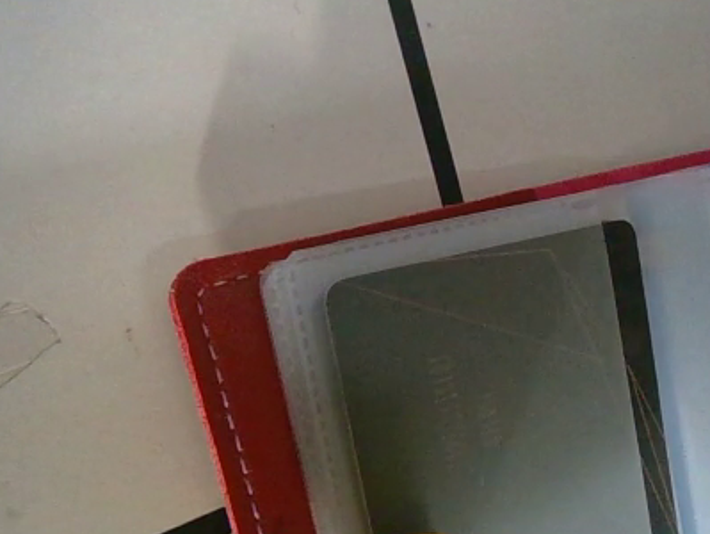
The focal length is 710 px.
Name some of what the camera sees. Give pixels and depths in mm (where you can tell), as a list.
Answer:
- card holder (217, 422): 88 mm
- white tiled table (75, 102): 90 mm
- dark card (645, 422): 108 mm
- pale silvery grey card (476, 404): 96 mm
- clear sleeve (298, 422)

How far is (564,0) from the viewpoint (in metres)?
0.119

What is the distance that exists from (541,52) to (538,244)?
1.43 inches

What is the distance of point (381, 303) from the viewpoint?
9.1cm

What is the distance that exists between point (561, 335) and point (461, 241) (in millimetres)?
21

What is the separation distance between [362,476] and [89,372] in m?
0.036

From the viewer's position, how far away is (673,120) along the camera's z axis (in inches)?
5.04

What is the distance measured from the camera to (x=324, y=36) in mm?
103

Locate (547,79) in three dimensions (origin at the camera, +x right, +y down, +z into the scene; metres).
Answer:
(0.032, -0.031, 0.117)

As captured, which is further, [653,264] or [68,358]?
[653,264]

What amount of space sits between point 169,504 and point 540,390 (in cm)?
5.3

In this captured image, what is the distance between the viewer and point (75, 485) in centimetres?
8.7

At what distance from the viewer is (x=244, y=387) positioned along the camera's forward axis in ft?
0.289

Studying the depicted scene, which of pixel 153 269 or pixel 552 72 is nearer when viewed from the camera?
pixel 153 269

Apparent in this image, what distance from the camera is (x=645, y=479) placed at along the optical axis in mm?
107

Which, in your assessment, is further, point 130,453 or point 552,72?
point 552,72

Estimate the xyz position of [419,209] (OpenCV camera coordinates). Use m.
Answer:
(0.010, -0.009, 0.107)

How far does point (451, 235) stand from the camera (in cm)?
9.7
